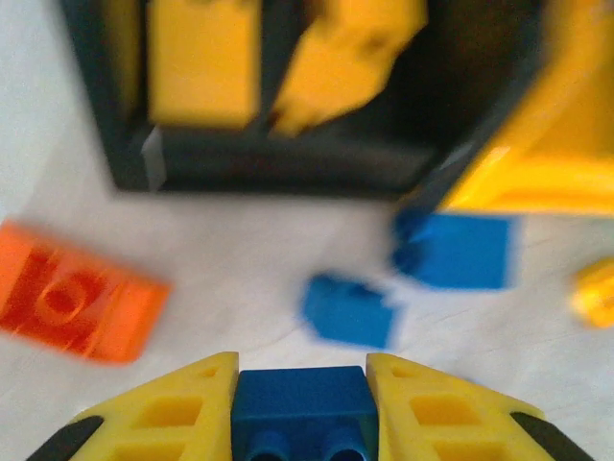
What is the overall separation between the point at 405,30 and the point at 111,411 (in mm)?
144

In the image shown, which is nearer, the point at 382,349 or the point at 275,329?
the point at 382,349

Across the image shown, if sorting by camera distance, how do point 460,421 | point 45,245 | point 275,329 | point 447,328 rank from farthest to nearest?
point 447,328 > point 275,329 > point 45,245 > point 460,421

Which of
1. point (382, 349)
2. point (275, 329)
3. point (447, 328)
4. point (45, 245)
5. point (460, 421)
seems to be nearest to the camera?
point (460, 421)

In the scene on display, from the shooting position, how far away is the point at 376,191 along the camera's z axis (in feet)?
0.453

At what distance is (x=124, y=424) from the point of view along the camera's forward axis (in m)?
0.060

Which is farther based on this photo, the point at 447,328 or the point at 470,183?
the point at 447,328

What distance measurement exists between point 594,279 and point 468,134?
0.140 metres

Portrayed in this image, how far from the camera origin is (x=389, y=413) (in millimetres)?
63

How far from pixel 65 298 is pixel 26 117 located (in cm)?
7.0

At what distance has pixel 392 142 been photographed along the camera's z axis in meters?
0.129

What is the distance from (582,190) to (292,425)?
153mm

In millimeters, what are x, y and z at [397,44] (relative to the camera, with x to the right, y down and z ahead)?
(35, -69, 138)

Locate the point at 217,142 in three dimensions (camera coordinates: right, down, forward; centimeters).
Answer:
(-2.6, -2.7, 11.4)

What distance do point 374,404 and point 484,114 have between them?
0.290 feet

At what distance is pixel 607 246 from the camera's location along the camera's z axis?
0.682 feet

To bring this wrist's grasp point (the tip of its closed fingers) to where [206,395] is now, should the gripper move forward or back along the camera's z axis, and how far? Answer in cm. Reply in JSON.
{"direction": "back", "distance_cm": 2.3}

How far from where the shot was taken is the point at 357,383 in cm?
7.8

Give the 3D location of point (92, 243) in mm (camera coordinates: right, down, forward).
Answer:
(-82, 5, 147)

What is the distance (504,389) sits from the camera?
0.649 ft

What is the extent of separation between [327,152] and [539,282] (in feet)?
0.493

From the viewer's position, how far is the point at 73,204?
0.476ft

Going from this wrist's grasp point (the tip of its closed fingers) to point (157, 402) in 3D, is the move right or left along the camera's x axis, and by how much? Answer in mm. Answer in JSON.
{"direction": "left", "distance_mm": 27}

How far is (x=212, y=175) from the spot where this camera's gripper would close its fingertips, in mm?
69

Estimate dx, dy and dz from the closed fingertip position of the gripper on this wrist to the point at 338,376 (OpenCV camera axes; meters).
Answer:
(0.007, -0.005, -0.013)

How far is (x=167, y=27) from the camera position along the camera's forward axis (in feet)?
0.382

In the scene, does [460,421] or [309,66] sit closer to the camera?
[460,421]
